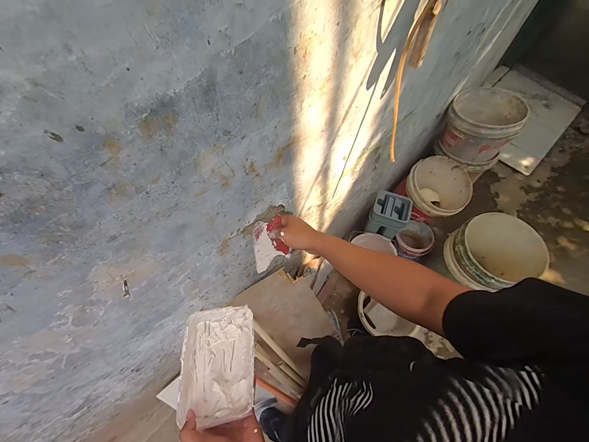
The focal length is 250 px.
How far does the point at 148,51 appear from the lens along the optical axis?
0.242m

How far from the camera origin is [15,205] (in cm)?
24.6

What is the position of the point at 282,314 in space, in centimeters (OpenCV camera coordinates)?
(-4.9, 37.5, 101.3)

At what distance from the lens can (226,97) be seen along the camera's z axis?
33.8 cm

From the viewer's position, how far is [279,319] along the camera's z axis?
1016 millimetres

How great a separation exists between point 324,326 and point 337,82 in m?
0.976

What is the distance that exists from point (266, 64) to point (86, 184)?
0.269 meters

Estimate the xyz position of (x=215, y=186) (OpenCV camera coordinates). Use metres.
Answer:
(-0.138, -0.060, 0.440)

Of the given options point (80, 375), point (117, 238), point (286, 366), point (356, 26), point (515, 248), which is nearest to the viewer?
point (117, 238)

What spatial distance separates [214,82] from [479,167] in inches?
61.16

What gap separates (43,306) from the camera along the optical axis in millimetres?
349

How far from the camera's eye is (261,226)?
61.9cm

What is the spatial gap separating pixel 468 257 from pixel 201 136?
1134 mm

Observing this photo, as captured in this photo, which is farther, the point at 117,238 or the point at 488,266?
the point at 488,266

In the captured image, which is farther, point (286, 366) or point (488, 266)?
point (488, 266)

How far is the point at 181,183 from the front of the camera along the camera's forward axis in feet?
1.247

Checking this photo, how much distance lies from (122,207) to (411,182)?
130.8 cm

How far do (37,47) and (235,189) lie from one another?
317 millimetres

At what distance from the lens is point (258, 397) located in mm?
1208

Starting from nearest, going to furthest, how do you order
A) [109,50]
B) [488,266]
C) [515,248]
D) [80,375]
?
[109,50], [80,375], [515,248], [488,266]

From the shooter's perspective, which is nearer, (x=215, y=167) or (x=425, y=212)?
(x=215, y=167)

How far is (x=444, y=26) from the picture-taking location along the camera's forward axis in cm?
70.0

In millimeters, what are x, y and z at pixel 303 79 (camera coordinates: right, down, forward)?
(15, -236, 422)
